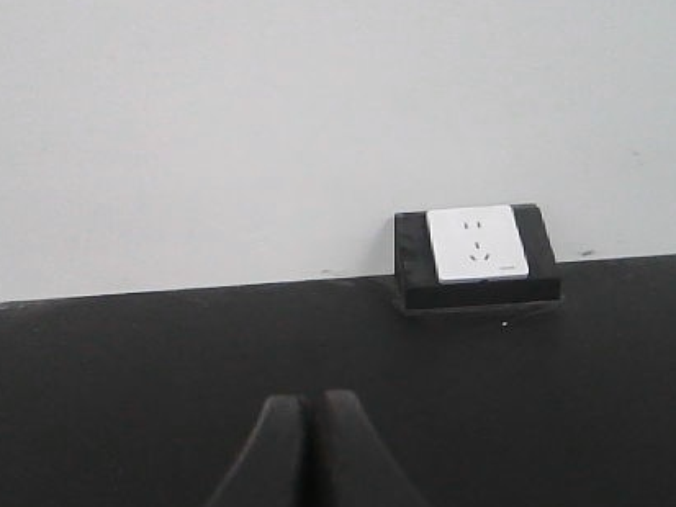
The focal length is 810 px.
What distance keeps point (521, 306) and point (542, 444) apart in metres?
0.22

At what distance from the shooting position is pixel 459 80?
772 millimetres

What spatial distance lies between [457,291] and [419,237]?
69mm

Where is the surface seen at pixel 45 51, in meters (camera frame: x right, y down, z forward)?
(-0.272, -0.189, 0.735)

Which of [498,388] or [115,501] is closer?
[115,501]

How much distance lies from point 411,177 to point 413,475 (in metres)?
0.36

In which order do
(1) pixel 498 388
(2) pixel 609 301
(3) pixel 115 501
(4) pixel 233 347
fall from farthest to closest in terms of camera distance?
(2) pixel 609 301 → (4) pixel 233 347 → (1) pixel 498 388 → (3) pixel 115 501

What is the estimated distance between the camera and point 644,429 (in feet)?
1.86

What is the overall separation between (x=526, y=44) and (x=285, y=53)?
22.8cm

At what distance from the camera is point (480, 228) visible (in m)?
0.79

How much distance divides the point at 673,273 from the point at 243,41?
479 mm

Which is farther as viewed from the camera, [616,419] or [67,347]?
[67,347]

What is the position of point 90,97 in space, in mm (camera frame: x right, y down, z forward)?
(-235, -149, 754)

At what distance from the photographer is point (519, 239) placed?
0.78m

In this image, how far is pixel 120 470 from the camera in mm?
552

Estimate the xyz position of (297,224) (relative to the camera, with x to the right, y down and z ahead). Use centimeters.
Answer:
(-4.2, -3.0, 81.8)

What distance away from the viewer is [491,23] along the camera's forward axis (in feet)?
2.47

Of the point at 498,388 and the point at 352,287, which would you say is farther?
the point at 352,287

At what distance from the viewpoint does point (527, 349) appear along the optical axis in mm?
682

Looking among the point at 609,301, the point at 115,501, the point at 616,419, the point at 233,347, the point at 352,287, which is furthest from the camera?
the point at 352,287

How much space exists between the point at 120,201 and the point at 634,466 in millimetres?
525

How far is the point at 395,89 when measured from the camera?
0.77 m

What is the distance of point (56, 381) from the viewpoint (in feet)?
2.18
